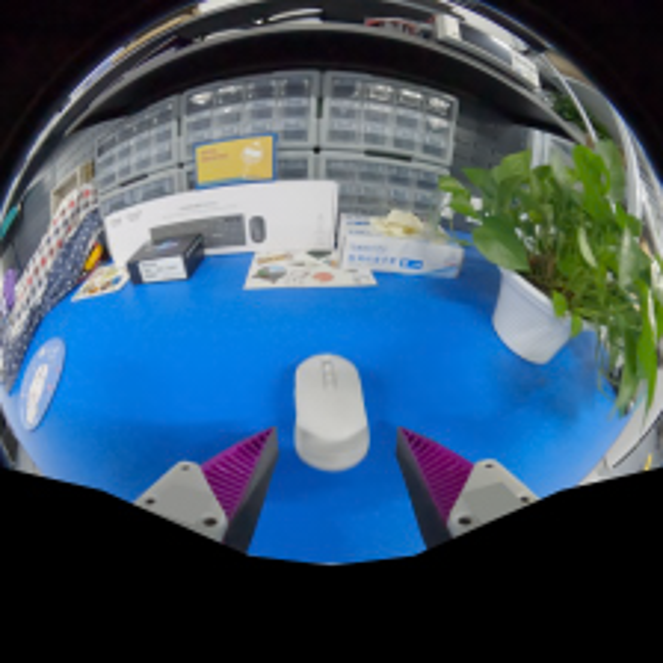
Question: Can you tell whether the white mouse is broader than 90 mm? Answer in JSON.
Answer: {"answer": false}

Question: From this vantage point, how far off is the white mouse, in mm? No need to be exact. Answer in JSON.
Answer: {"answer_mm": 193}

